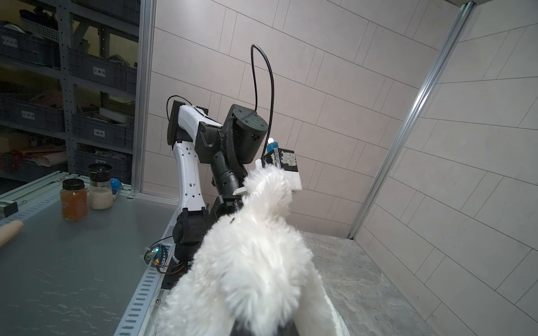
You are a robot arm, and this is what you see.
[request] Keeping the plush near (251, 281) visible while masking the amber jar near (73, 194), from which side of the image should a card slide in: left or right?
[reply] left
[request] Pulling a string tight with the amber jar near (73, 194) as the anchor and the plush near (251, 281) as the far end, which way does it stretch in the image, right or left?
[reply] right
